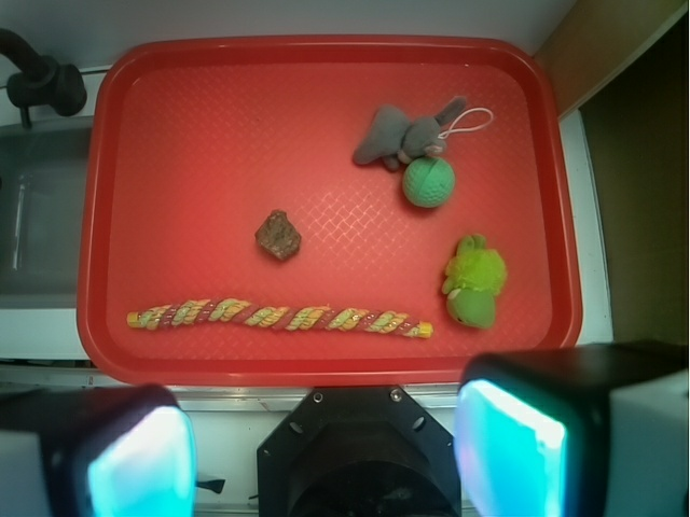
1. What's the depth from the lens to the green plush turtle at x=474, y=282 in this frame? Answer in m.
0.271 meters.
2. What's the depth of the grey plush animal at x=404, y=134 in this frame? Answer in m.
0.290 meters.
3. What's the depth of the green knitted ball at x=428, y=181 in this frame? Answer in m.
0.279 meters.
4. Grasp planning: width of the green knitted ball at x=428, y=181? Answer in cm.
4.1 centimeters.
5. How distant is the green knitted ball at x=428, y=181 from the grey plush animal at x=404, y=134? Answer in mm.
46 millimeters.
